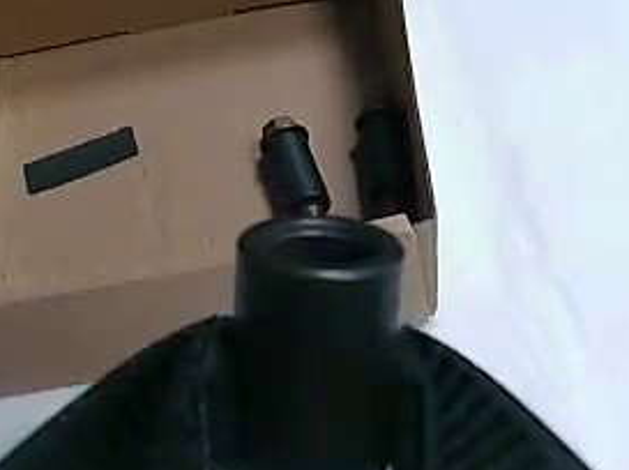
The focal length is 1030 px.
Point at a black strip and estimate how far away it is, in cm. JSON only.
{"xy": [84, 160], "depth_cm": 45.7}
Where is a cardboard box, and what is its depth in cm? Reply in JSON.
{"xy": [192, 21], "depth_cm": 50.1}
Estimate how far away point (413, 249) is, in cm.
34.4
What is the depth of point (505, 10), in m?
0.485
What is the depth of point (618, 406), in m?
0.358
